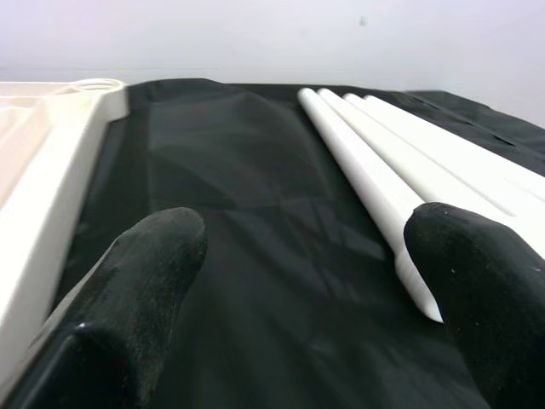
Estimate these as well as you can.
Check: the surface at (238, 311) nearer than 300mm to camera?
Yes
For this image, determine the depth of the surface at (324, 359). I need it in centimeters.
~16.5cm
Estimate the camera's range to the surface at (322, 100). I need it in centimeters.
~46.5cm
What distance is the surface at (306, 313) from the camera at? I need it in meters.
~0.187m
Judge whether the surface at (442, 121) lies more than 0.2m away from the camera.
Yes
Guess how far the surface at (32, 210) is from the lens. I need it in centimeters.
~21.2cm
